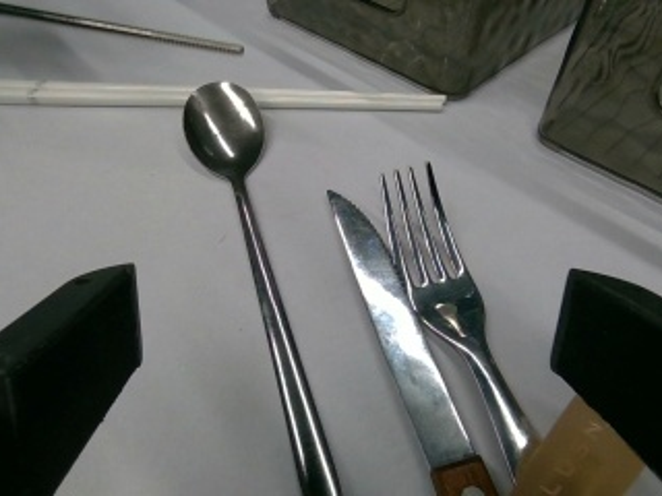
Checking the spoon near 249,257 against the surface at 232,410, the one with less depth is the surface at 232,410.
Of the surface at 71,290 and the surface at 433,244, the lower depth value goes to the surface at 71,290.
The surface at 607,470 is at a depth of 9.9 cm.
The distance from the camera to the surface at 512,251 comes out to 16.4 cm.
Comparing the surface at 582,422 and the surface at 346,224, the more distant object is the surface at 346,224.
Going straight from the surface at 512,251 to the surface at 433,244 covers 2.7 cm.
